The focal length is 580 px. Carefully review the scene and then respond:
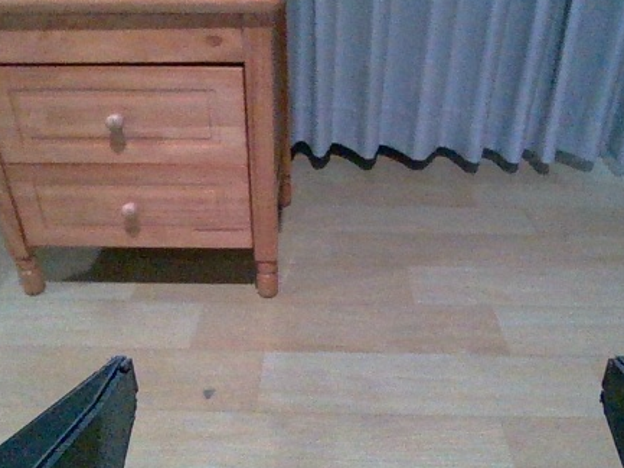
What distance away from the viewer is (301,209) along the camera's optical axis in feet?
4.24

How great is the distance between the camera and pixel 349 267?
43.16 inches

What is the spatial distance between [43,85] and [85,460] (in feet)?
2.70

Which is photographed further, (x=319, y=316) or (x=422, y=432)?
(x=319, y=316)

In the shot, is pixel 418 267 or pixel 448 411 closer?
pixel 448 411

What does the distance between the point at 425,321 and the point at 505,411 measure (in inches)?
8.38

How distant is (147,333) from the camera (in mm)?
927

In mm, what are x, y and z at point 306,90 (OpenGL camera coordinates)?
(-12, 311, -1249)

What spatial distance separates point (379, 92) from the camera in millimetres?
1240

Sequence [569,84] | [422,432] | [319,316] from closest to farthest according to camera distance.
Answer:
[422,432] < [319,316] < [569,84]

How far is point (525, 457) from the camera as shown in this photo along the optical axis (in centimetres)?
71.5

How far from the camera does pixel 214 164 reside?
2.753ft

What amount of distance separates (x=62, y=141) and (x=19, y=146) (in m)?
0.07

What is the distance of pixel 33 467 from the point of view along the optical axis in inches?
2.84

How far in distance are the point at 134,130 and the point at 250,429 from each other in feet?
1.46

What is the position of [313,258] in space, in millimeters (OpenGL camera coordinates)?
(3, -48, -1126)

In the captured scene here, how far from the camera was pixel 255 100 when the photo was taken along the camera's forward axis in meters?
0.80

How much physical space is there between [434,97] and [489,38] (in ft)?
0.52

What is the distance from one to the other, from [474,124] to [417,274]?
1.360ft

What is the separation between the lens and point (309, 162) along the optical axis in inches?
59.81

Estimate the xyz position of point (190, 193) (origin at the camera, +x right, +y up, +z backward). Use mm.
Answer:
(-180, 60, -860)

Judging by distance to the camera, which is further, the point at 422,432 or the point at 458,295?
the point at 458,295

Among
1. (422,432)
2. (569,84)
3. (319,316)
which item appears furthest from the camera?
(569,84)
